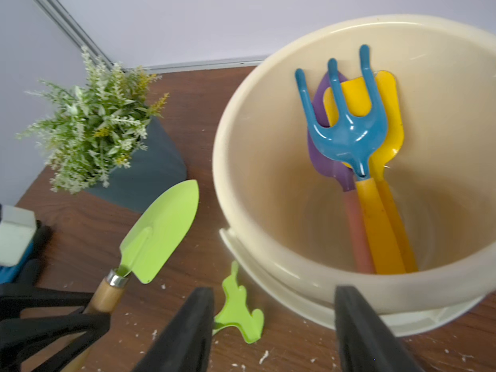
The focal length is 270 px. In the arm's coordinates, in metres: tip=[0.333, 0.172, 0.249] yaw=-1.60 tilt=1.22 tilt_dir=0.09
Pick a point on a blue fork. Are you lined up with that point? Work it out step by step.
Blue fork: pixel (342, 131)
Where the gripper would land, going straight down: (334, 369)
Offset right in the image ≈ 0.047 m
Offset up in the image ≈ 0.132 m
Image right, in the arm's axes = (cos(yaw), sin(yaw)) = (cos(-1.60), sin(-1.60)) = (-0.029, -1.000)
Image up, in the arm's axes = (-sin(yaw), cos(yaw)) = (1.000, -0.029)
Move = offset right · image right + offset up · image up = 0.047 · (-0.029, -1.000) + 0.132 · (1.000, -0.029) = (0.131, -0.051) m
Target = tip + move = (0.333, 0.172) + (0.131, -0.051) = (0.464, 0.121) m
Length of the move = √(0.131² + (-0.051)²) = 0.141 m
Lined up (within 0.02 m)? 0.141 ≥ 0.02, so no
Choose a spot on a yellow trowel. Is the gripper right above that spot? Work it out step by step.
Yellow trowel: pixel (388, 115)
Where the gripper would land, going straight down: (334, 369)
Offset right in the image ≈ 0.089 m
Offset up in the image ≈ 0.151 m
Image right, in the arm's axes = (cos(yaw), sin(yaw)) = (cos(-1.60), sin(-1.60)) = (-0.029, -1.000)
Image up, in the arm's axes = (-sin(yaw), cos(yaw)) = (1.000, -0.029)
Move = offset right · image right + offset up · image up = 0.089 · (-0.029, -1.000) + 0.151 · (1.000, -0.029) = (0.148, -0.093) m
Target = tip + move = (0.333, 0.172) + (0.148, -0.093) = (0.481, 0.079) m
Length of the move = √(0.148² + (-0.093)²) = 0.175 m
Lined up (within 0.02 m)? 0.175 ≥ 0.02, so no
